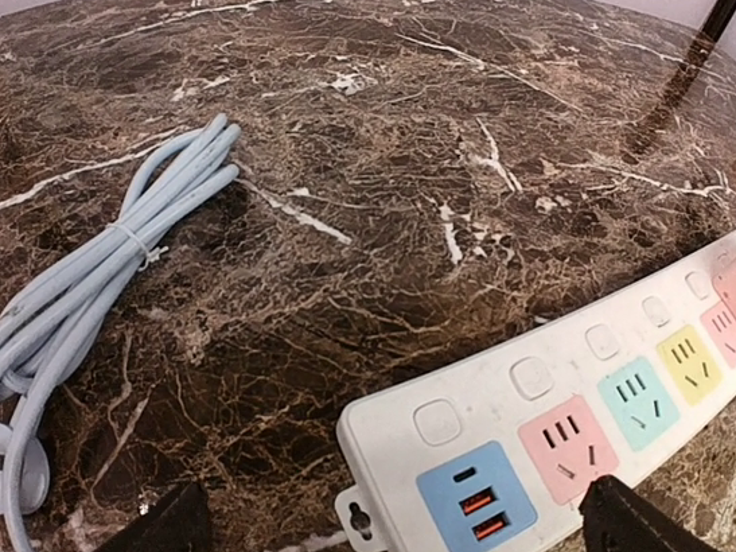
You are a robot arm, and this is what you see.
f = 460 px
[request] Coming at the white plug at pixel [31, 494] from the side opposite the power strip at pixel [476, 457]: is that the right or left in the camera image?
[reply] left
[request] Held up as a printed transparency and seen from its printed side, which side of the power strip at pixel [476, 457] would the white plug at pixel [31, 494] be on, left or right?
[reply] left
